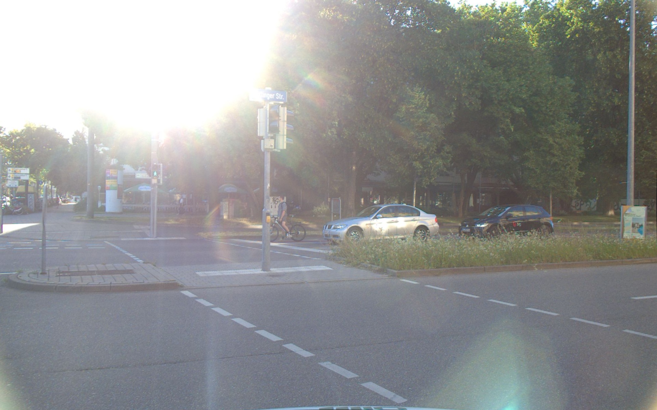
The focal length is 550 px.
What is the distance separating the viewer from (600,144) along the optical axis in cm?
4327

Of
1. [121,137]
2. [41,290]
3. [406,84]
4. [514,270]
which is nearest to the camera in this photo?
[41,290]

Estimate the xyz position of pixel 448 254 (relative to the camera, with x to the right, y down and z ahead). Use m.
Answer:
(2.38, 1.05, 11.48)

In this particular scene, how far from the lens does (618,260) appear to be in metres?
12.8

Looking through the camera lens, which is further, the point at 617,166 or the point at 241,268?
the point at 617,166

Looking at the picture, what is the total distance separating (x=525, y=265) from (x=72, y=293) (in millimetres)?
8615

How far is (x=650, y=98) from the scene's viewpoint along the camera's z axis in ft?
130

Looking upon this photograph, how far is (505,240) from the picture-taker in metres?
12.9

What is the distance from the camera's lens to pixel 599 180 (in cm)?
4693

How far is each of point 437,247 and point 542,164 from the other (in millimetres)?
25971

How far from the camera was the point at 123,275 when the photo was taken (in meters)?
9.60

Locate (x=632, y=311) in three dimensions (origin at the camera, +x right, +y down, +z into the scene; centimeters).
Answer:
(416, 147, 771)

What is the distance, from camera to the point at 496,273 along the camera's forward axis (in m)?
11.1

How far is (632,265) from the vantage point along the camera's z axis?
41.3 ft

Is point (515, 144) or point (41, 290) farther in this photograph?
point (515, 144)

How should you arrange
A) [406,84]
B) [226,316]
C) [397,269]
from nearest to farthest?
[226,316]
[397,269]
[406,84]

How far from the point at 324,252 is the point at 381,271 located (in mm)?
4952

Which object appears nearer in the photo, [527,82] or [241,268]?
[241,268]

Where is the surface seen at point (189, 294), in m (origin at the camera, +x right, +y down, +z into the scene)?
(-2.20, 1.34, 8.39)

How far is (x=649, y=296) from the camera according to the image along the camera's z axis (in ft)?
29.2

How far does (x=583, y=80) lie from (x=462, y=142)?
16609 millimetres

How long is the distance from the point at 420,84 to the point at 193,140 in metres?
13.3

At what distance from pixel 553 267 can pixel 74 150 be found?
2465 inches
